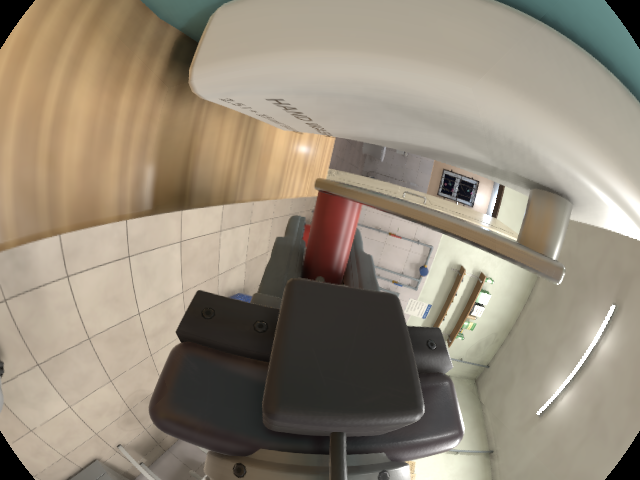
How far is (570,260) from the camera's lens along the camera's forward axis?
1.27 metres

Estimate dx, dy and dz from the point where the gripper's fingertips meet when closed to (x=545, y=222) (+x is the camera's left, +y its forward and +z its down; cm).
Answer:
(-6.0, -11.9, -0.3)

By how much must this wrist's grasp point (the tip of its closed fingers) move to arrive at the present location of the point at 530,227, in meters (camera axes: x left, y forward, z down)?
(-0.058, -0.114, -0.002)

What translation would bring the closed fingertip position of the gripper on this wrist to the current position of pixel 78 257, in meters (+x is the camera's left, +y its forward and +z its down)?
(0.865, 0.306, 0.064)

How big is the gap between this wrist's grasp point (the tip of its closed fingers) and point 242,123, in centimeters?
9.5

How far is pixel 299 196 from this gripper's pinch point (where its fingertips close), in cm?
9.9

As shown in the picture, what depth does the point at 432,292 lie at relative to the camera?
7.760ft

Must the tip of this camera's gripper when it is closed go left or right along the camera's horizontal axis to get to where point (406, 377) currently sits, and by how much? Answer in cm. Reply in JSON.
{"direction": "right", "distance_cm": 1.6}

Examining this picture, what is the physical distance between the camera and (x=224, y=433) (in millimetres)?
35

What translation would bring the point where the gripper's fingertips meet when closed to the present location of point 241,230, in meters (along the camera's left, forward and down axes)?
(0.529, 1.287, -0.062)

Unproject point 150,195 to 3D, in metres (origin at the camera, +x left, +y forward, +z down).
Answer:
(0.079, 0.082, -0.021)

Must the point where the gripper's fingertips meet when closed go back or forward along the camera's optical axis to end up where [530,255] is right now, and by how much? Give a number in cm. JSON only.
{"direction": "back", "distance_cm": 11.7}

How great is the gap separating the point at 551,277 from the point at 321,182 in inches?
3.74

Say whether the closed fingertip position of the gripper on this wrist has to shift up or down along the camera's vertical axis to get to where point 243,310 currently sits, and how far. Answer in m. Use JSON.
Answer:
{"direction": "down", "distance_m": 0.025}

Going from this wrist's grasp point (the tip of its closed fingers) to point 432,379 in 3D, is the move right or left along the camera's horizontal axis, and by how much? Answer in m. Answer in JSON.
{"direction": "right", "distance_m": 0.035}

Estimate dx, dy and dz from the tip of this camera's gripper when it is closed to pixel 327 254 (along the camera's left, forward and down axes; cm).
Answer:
(-0.2, -5.6, 0.8)

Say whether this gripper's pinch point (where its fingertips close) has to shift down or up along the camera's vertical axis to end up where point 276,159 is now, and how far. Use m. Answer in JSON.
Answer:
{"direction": "up", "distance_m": 0.065}

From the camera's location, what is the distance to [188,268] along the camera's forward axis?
1065mm

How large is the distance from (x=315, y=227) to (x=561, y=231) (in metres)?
0.10
